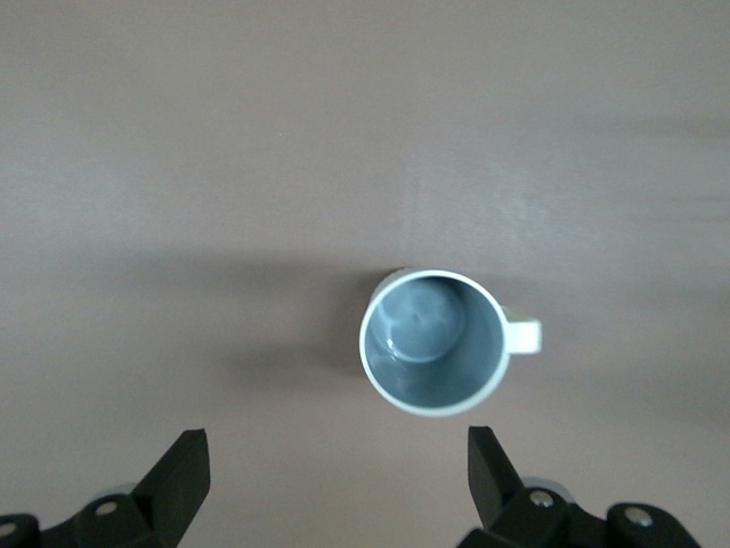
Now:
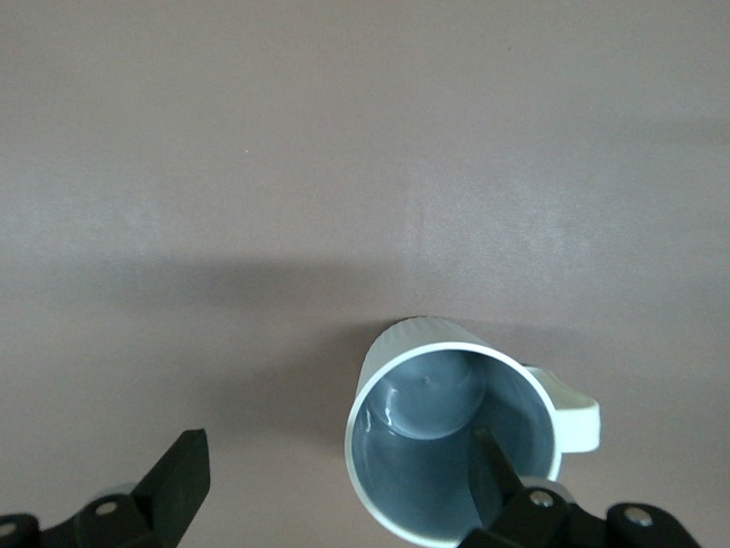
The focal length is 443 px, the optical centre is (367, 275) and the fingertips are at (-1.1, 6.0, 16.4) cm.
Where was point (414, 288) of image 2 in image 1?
[410, 244]
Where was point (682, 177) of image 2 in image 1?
[621, 161]
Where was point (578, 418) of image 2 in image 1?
[524, 328]
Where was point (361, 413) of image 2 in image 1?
[367, 335]
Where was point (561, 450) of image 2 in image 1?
[509, 351]
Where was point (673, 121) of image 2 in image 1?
[615, 118]
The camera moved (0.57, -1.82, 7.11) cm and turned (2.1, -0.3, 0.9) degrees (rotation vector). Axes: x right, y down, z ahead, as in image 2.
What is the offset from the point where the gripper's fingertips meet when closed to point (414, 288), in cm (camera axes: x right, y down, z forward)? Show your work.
Match in image 1: (410, 244)
Lens distortion: small
With the camera's turn undone = (410, 244) rotated by (-2.1, 0.3, -0.9) degrees = (412, 260)
Parallax in y = 260 - 288 = -28 px
Pixels from centre = 260 - 275 = -15 px
Depth = (focal length * move down - pixels from centre * move ahead) / parallax = (443 * (-1.82) - (-15) * 7.11) / (-28) = (-806.26 - (-106.65)) / (-28) = -699.61 / (-28) = 25.0 cm
Right of the camera = (x - centre x) * depth / focal length = (414 - 367) * 25.0 / 443 = 2.7 cm
Down from the camera = (y - centre y) * depth / focal length = (288 - 275) * 25.0 / 443 = 0.7 cm
From the fingertips = (right, down, depth) - fingertips = (2.7, 0.7, 25.0) - (-1.1, 6.0, 16.4) = (3.8, -5.3, 8.6) cm
Between the fingers? no
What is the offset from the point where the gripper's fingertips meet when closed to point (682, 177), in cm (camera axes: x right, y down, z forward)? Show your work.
Match in image 1: (621, 161)
Lens distortion: small
With the camera's turn undone = (621, 161) rotated by (-2.1, 0.3, -0.9) degrees = (620, 174)
Parallax in x = 620 - 682 = -62 px
Pixels from centre = 620 - 367 = 253 px
Depth = (focal length * move right - pixels from centre * move ahead) / parallax = (443 * 0.57 - 253 * 7.11) / (-62) = (252.51 - 1798.83) / (-62) = -1546.32 / (-62) = 24.9 cm
Right of the camera ~ 17.9 cm
Down from the camera ~ -5.6 cm
From the fingertips = (right, down, depth) - fingertips = (17.9, -5.6, 24.9) - (-1.1, 6.0, 16.4) = (19.0, -11.6, 8.5) cm
Between the fingers? no
